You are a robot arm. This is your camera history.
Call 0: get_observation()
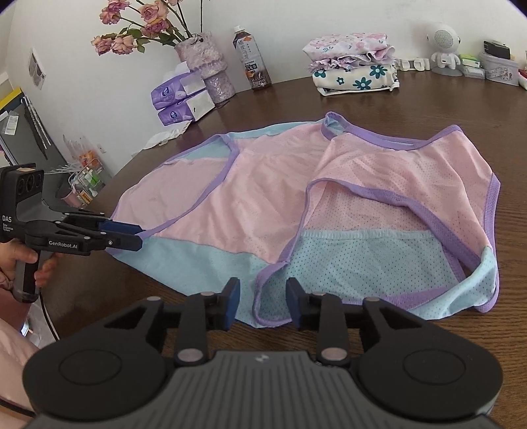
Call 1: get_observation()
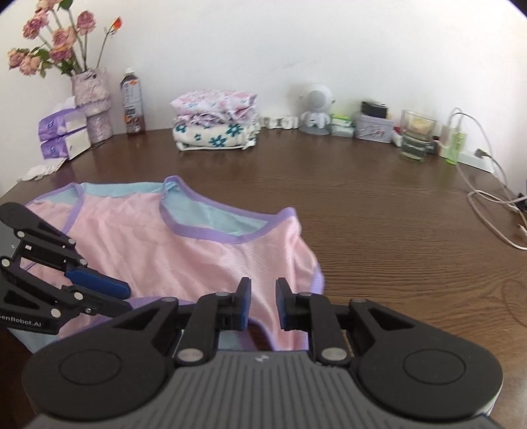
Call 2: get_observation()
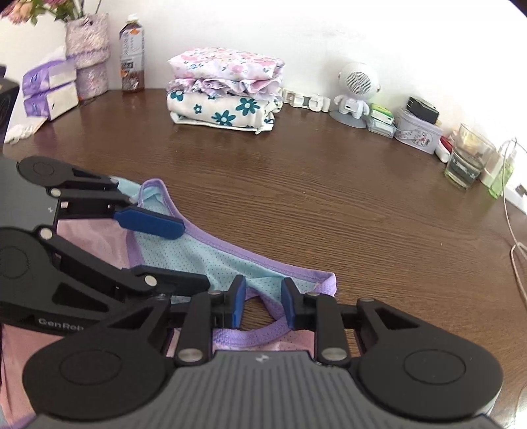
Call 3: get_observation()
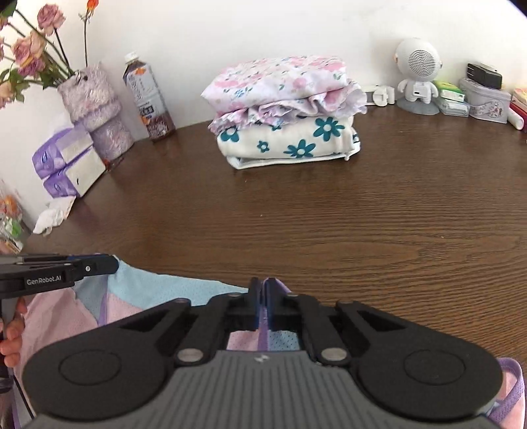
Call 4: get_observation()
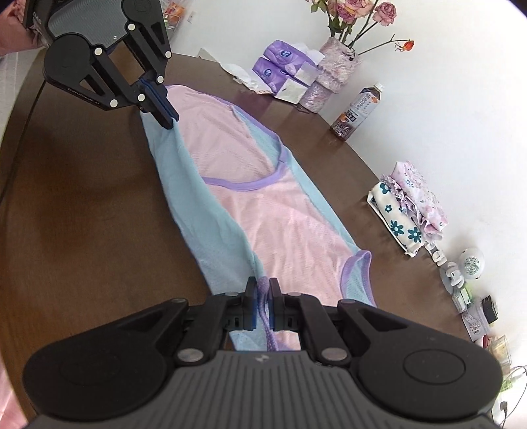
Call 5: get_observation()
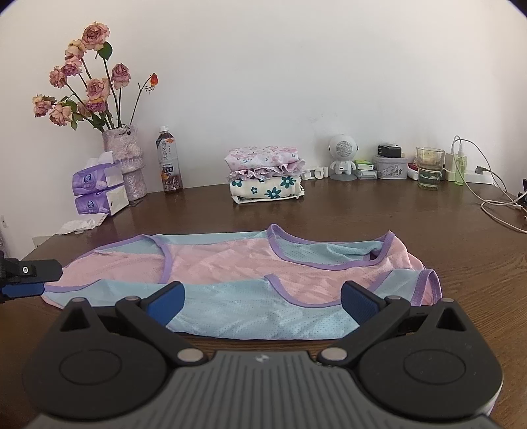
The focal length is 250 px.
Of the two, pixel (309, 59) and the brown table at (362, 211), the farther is pixel (309, 59).
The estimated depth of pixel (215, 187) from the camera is 742 millimeters.
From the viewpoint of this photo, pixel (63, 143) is 732 millimeters away.
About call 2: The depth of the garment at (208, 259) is 183 millimeters.
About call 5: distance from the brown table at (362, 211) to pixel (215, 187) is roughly 454 millimeters
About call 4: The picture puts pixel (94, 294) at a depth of 137 millimeters.
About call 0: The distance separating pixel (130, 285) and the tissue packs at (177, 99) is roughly 542 millimeters.
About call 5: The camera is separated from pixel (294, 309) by 227 millimeters.
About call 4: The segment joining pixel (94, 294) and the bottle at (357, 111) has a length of 709 millimeters.
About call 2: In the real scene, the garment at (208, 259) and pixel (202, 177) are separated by 115 millimeters, point to point.
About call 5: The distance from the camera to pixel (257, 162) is 537 millimeters.
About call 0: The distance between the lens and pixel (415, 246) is 155 millimeters.
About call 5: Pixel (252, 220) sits 464 millimeters from the camera.
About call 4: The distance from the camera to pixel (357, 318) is 74 millimeters.
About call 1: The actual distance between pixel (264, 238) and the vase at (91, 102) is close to 702 millimeters.
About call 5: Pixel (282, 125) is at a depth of 703 millimeters.
